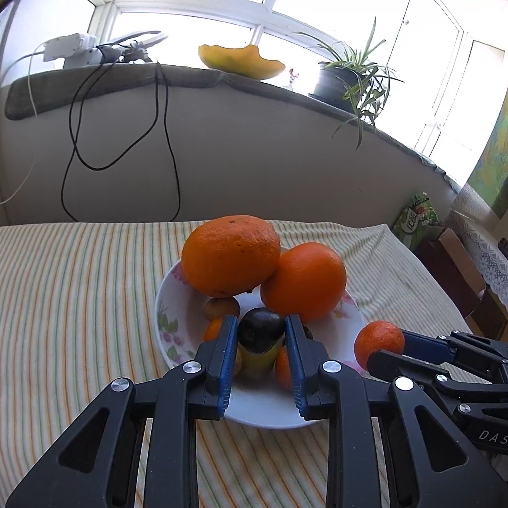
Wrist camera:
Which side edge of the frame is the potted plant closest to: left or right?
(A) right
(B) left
A
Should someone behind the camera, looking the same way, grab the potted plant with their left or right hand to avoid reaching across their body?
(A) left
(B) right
B
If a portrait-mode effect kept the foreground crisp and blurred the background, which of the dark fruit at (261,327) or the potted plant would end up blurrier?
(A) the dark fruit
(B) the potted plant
B
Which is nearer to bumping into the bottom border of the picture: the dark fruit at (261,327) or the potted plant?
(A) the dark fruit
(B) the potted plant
A
